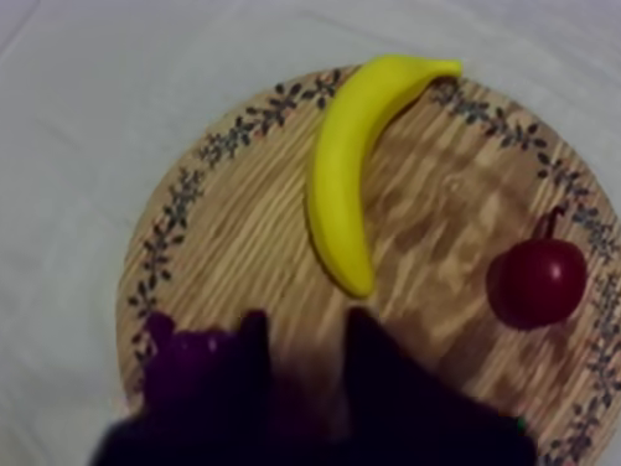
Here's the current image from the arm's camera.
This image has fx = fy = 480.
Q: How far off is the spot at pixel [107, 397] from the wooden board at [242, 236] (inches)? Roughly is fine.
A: 6 inches
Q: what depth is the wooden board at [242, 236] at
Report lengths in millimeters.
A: 305 millimeters
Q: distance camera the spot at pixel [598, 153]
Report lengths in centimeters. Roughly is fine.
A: 28 centimeters
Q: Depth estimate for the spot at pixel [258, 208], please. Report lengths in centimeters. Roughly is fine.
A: 31 centimeters
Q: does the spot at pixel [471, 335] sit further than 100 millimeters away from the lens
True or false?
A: true
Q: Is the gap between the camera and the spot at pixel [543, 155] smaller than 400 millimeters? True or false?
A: true
